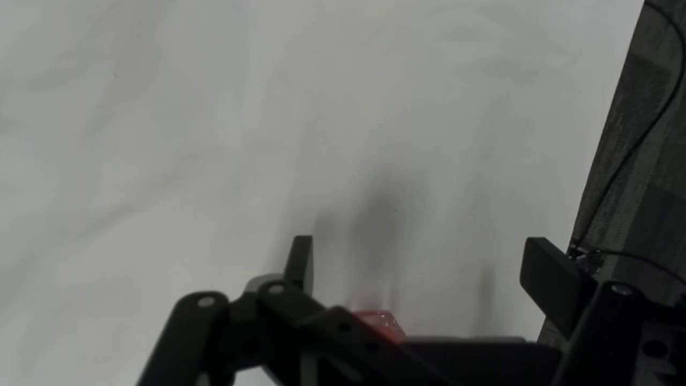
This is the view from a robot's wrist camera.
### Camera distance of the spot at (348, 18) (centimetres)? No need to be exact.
I'd estimate 19 centimetres.

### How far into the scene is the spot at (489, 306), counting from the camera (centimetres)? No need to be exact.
About 21 centimetres from the camera.

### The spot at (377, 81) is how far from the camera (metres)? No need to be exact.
Looks like 0.19 metres.

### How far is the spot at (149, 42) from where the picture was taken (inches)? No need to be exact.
I'd estimate 7 inches.

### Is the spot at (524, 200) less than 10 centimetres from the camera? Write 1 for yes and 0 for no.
0

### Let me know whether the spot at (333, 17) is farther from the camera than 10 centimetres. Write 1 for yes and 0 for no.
1

